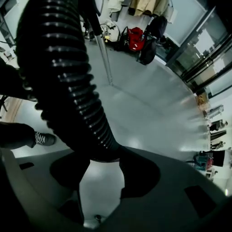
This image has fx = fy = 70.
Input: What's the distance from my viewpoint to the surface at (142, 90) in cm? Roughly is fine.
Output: 85 cm
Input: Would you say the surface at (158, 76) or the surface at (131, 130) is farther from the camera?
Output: the surface at (158, 76)
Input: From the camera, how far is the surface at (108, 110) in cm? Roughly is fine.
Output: 63 cm
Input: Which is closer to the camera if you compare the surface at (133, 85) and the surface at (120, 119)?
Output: the surface at (120, 119)
